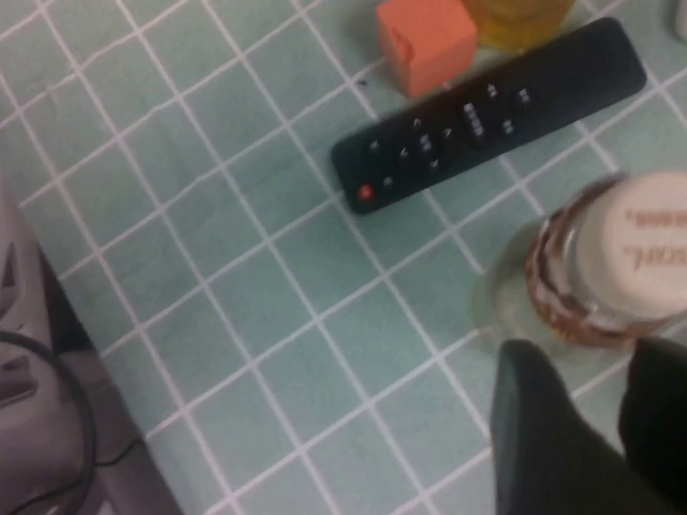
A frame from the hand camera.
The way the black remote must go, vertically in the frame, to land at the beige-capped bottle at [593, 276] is down.
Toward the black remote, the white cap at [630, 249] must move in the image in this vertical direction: up.
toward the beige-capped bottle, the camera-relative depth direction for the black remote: closer
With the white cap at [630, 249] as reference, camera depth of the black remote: farther.
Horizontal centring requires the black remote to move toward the left.
